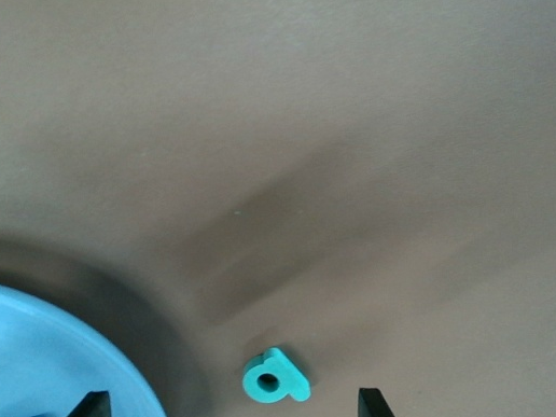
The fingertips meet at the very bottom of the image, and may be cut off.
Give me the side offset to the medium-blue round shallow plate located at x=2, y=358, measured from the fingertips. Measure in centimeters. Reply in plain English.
Relative to the jaws, the side-to-side position of the medium-blue round shallow plate located at x=2, y=358 is 11.1 centimeters to the left.
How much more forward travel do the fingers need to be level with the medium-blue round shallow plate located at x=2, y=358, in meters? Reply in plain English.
The remaining forward travel before the fingers are even with the medium-blue round shallow plate located at x=2, y=358 is 0.028 meters.
